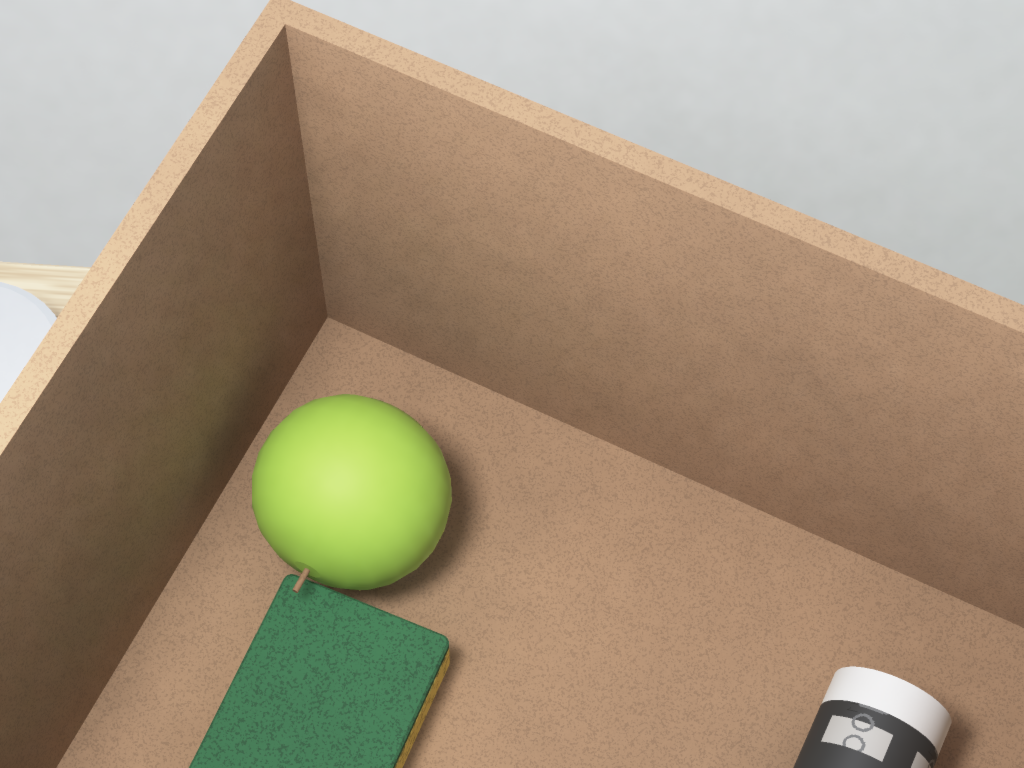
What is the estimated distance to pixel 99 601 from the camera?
784 millimetres

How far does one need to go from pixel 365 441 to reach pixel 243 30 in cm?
58.6

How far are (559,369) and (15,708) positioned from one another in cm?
25.5

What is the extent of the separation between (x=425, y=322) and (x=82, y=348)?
226 mm

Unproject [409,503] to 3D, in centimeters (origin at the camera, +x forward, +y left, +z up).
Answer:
(79.7, 4.0, -4.6)

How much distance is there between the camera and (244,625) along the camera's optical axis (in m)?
0.84

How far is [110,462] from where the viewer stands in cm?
73.3

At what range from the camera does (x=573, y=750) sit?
824mm

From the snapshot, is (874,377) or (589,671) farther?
(589,671)

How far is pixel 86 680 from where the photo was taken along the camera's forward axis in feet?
2.65

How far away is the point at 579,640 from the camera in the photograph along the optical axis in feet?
2.77

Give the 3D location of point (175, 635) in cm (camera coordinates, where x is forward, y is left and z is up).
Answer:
(84.3, 13.8, -10.3)

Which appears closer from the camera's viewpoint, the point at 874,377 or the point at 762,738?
the point at 874,377

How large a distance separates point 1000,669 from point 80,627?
1.214 feet

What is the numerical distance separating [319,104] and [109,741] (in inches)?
10.70

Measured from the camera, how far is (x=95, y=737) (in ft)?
2.70

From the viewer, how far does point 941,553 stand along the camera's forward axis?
82.6 centimetres

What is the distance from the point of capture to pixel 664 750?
0.82 m

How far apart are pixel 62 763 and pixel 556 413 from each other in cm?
25.1

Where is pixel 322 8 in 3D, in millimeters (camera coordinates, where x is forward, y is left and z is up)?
(1287, 119, 236)
